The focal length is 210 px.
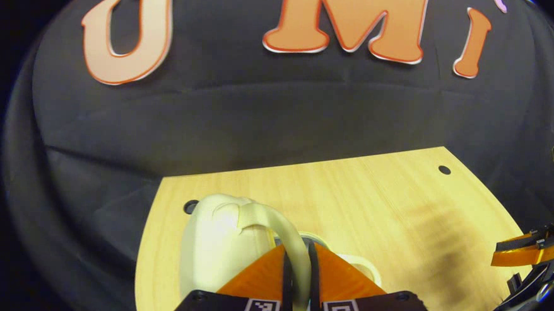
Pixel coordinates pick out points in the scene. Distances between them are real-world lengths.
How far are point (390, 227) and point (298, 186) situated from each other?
30.6 centimetres

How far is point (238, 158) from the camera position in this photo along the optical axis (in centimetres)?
59.7

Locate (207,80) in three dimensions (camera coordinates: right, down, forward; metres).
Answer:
(-0.156, -0.185, 0.396)

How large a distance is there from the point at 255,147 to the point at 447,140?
2.435ft

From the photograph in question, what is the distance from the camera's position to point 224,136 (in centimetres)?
52.5

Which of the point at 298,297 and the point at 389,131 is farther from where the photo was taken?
the point at 389,131

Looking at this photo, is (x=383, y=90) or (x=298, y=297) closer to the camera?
(x=298, y=297)

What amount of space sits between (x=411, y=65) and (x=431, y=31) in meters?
0.121

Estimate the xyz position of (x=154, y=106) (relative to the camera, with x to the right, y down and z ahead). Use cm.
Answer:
(-29.8, -13.4, 41.1)

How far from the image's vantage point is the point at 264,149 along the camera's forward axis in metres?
0.571

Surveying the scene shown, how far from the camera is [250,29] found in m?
0.307

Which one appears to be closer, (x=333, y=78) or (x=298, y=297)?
(x=298, y=297)

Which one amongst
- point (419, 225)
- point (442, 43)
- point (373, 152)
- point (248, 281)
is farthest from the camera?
point (373, 152)

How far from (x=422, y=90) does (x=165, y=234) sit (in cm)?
83.8

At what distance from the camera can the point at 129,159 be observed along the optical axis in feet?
1.740

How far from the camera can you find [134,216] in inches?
24.68

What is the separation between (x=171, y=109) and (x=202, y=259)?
42.1 centimetres

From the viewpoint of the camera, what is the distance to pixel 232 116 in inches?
18.77

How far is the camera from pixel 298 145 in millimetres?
557

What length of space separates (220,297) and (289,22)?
0.418 m

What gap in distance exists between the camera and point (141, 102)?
392mm

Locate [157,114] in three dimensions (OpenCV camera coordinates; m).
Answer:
(-0.300, -0.116, 0.431)

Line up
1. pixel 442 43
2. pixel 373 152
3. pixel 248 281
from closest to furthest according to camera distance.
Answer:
pixel 248 281, pixel 442 43, pixel 373 152
